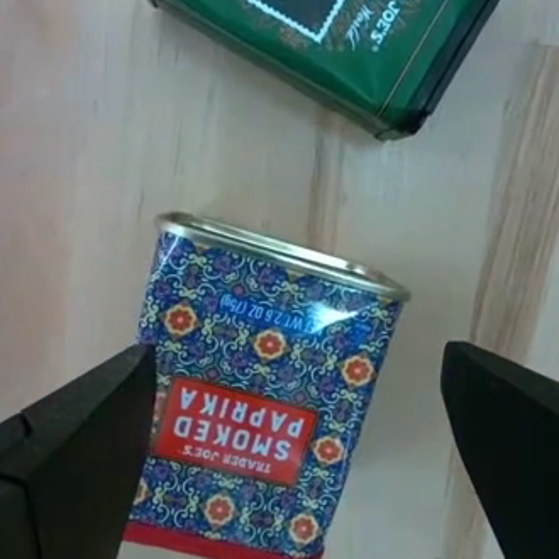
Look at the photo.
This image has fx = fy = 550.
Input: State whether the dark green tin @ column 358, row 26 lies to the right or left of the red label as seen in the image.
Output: right
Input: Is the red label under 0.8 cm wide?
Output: no
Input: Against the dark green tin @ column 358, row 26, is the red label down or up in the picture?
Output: down
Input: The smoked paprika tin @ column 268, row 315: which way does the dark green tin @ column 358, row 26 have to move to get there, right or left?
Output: left
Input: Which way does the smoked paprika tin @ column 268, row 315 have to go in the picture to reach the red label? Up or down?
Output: down
